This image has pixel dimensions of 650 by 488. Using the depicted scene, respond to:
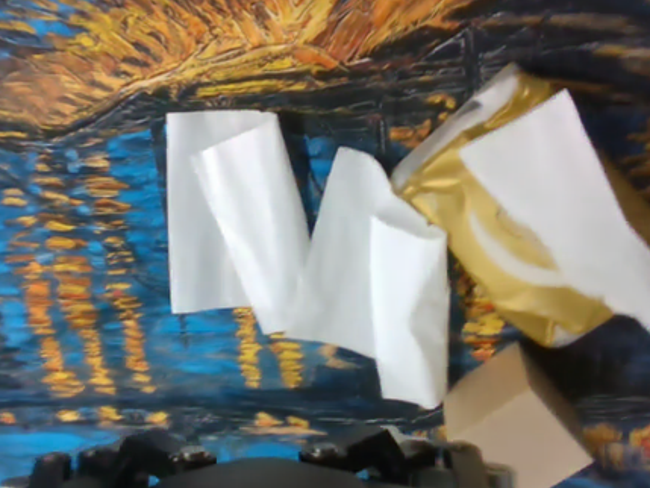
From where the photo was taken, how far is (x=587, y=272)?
32.9 centimetres

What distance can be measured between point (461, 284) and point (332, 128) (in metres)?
0.13

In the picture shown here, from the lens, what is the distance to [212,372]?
1.571 ft

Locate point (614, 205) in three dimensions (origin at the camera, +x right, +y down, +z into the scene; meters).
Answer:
(0.121, -0.016, 0.299)

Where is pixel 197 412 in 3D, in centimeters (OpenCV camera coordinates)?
(-9.2, 12.3, 49.2)

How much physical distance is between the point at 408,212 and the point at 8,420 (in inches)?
13.88

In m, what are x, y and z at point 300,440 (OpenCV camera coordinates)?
(-0.017, 0.139, 0.487)

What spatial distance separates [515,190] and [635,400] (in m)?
0.20

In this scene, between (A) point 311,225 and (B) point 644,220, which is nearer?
(B) point 644,220

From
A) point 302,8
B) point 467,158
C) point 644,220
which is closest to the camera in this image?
point 467,158

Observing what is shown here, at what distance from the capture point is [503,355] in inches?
17.32

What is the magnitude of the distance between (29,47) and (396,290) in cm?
27.6

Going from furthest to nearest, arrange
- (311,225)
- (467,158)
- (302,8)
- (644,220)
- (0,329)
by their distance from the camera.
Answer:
(0,329) > (311,225) > (302,8) > (644,220) > (467,158)

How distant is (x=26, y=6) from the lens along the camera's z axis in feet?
1.37

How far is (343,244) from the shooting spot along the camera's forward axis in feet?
1.42

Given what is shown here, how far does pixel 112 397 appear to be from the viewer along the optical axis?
49.7cm

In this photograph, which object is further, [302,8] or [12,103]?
[12,103]

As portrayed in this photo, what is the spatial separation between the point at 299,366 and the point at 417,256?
130mm

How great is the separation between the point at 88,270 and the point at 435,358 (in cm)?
24.1

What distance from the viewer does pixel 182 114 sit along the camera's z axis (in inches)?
16.63

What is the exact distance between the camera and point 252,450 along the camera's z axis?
496mm

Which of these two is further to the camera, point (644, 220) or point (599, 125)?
point (599, 125)

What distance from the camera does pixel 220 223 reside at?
1.427 ft
